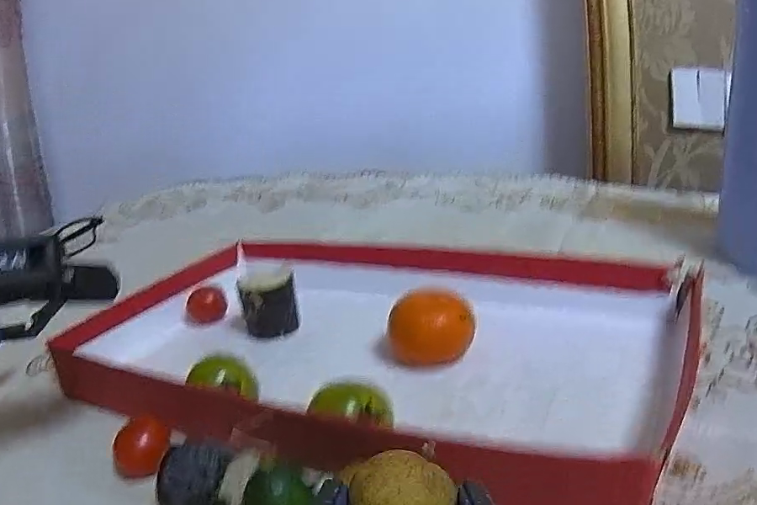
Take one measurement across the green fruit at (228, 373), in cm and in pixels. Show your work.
Physical size ≈ 3.0 cm
Edge pixels: (193, 365), (257, 381)
Apparent size = √((257 − 193)² + (381 − 365)²) = 66 px
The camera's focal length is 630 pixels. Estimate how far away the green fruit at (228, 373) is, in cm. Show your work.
Distance from the camera = focal length × physical size ÷ apparent size = 630 × 3.0 ÷ 66 = 28.6 cm
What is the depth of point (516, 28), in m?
0.953
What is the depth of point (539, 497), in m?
0.204
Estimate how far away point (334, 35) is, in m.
1.032
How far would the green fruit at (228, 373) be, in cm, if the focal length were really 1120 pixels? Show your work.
Distance from the camera = focal length × physical size ÷ apparent size = 1120 × 3.0 ÷ 66 = 50.9 cm
